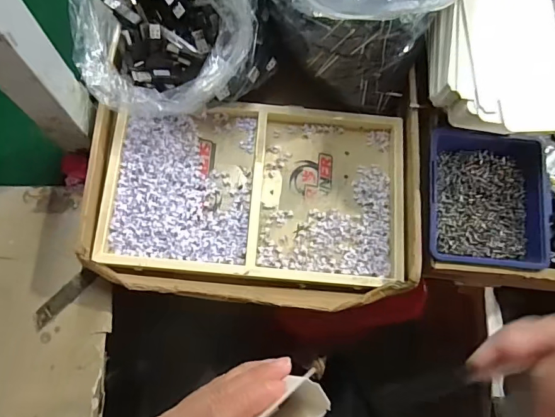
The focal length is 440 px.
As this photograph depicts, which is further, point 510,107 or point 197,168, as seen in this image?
point 197,168

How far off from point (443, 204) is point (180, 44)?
340 mm

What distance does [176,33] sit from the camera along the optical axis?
488 mm

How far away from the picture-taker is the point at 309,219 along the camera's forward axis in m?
0.491

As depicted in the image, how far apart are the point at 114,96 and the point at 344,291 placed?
31.3 centimetres

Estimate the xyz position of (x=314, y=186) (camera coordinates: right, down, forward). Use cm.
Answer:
(4.1, -2.5, 50.3)

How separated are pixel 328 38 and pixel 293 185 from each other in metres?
0.163

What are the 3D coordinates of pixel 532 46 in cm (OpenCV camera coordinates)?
(24.7, -15.7, 43.1)

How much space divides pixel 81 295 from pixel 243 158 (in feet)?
0.758

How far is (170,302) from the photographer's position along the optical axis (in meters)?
0.939

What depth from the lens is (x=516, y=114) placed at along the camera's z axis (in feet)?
1.360

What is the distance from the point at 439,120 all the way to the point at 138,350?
0.761m

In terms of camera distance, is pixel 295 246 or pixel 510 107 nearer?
pixel 510 107

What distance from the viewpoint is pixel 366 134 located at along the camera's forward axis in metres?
0.519

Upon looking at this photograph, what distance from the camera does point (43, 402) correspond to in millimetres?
438

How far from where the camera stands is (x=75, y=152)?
48.8cm

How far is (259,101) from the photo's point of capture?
53.7cm

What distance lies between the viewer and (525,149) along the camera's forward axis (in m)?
0.482

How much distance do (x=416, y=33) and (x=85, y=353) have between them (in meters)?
0.468

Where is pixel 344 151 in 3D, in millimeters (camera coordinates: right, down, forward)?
(79, -67, 518)
